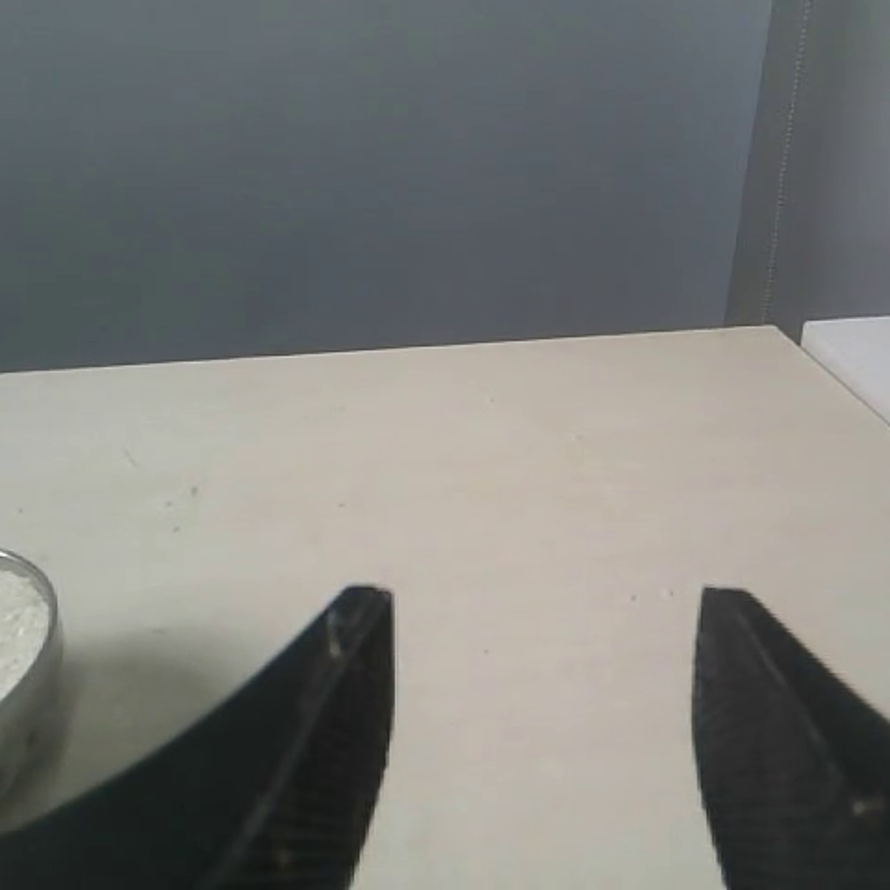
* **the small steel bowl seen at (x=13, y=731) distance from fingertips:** 26.9 centimetres
